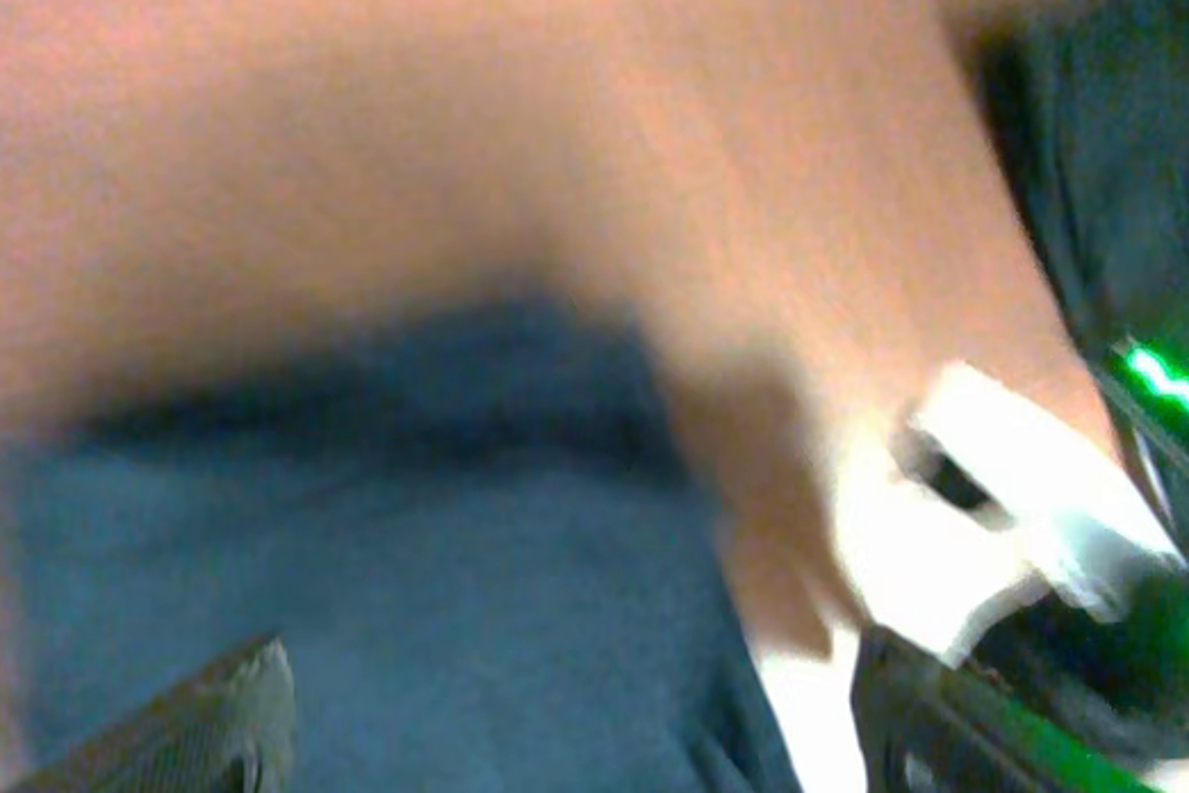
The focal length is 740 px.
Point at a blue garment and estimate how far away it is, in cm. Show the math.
Pixel: (422, 504)
Edges: (22, 566), (714, 556)
Size in the image = √((714 − 22)² + (566 − 556)²) = 692 px
Real size ≈ 25.7 cm
Depth = focal length × real size ÷ size in the image = 740 × 25.7 ÷ 692 = 27.5 cm
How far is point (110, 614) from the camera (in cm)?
25.1
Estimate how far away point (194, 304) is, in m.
0.268
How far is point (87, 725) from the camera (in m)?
0.246
